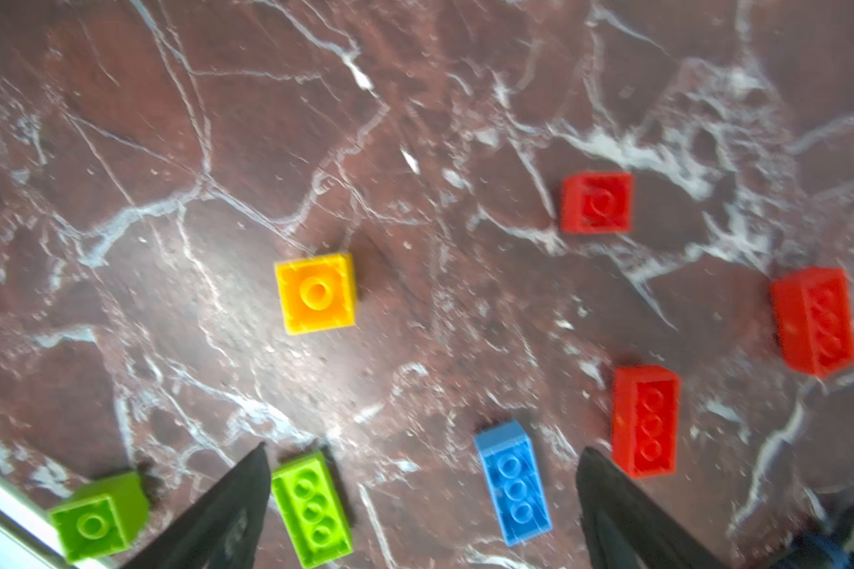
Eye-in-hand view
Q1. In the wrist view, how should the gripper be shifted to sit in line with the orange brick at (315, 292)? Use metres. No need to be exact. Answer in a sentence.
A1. Go 0.05 m to the left and 0.01 m up.

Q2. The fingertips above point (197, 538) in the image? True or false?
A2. True.

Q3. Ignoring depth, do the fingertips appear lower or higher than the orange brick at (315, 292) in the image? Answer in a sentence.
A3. In the image, the fingertips appear lower than the orange brick at (315, 292).

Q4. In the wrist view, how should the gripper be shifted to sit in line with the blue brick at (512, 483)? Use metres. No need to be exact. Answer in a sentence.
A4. Go 0.06 m to the right and 0.12 m down.

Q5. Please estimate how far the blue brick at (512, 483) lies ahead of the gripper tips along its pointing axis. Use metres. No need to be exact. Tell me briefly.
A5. Approximately 0.07 m.

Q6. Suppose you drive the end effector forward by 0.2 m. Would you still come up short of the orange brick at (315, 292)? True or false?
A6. false

